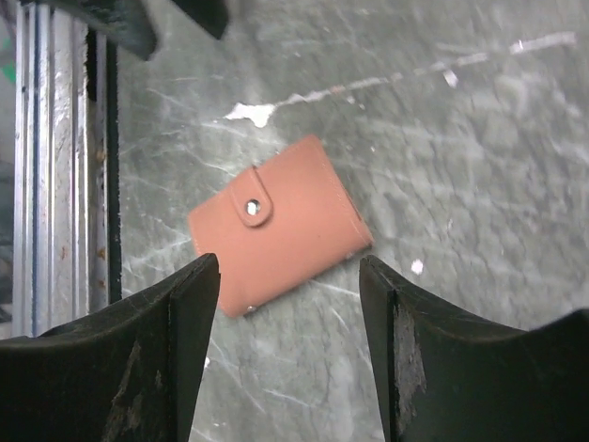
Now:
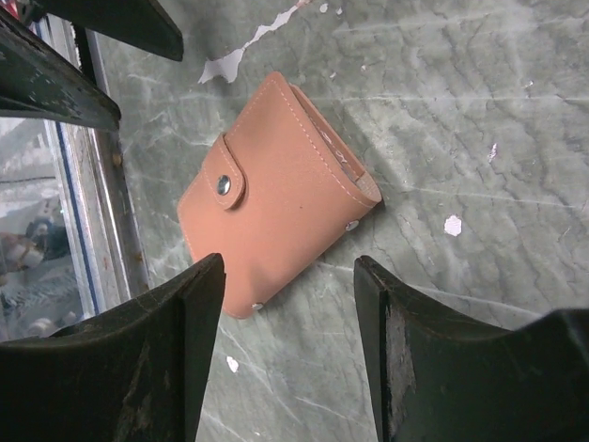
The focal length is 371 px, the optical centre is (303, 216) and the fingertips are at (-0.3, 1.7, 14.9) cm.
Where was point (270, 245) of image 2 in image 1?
[284, 260]
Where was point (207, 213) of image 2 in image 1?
[227, 226]
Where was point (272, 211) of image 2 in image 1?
[293, 234]
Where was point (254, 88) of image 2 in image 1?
[279, 138]
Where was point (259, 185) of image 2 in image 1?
[284, 213]
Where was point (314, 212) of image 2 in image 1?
[328, 241]
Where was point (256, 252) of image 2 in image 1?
[269, 264]
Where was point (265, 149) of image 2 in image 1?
[294, 187]
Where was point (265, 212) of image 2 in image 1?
[285, 234]
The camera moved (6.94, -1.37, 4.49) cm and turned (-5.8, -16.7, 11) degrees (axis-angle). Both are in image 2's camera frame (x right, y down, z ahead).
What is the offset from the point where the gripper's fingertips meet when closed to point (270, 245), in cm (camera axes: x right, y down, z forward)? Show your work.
In image 1: (284, 260)
Lens distortion: small
Without the rotation = (284, 260) rotated by (5.8, 16.7, -11) degrees = (399, 215)
Shift in x = 399 - 270 = 129 px
Pixels from centre = 399 - 303 = 96 px
Depth = (focal length * move right - pixels from centre * move ahead) / shift = (371 * 6.94 - 96 * 4.49) / 129 = (2574.74 - 431.04) / 129 = 2143.7 / 129 = 16.6 cm
Right of the camera = (x - centre x) * depth / focal length = (270 - 303) * 16.6 / 371 = -1.5 cm
Down from the camera = (y - centre y) * depth / focal length = (245 - 216) * 16.6 / 371 = 1.3 cm
From the fingertips = (right, down, depth) - fingertips = (-1.5, 1.3, 16.6) - (-0.3, 1.7, 14.9) = (-1.2, -0.4, 1.7) cm
Between the fingers? maybe
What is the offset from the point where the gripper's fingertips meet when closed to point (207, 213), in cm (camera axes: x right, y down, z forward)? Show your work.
In image 1: (227, 226)
Lens distortion: small
Without the rotation = (227, 226) rotated by (5.8, 16.7, -11) degrees = (335, 192)
Shift in x = 335 - 207 = 128 px
Pixels from centre = 335 - 303 = 32 px
Depth = (focal length * move right - pixels from centre * move ahead) / shift = (371 * 6.94 - 32 * 4.49) / 128 = (2574.74 - 143.68) / 128 = 2431.06 / 128 = 19.0 cm
Right of the camera = (x - centre x) * depth / focal length = (207 - 303) * 19.0 / 371 = -4.9 cm
Down from the camera = (y - centre y) * depth / focal length = (213 - 216) * 19.0 / 371 = -0.2 cm
From the fingertips = (right, down, depth) - fingertips = (-4.9, -0.2, 19.0) - (-0.3, 1.7, 14.9) = (-4.6, -1.9, 4.1) cm
Between the fingers? no
